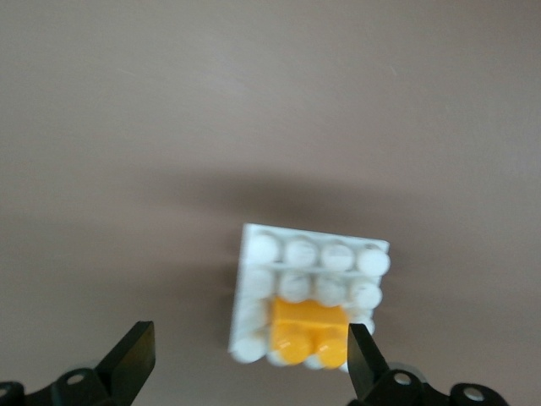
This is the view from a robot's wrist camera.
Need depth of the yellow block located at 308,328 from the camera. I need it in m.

0.268 metres

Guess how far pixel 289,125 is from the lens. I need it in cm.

27.5 centimetres

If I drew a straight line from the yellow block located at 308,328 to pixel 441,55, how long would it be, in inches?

9.9 inches

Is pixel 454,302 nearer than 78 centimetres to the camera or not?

yes

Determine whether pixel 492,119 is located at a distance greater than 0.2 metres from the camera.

yes

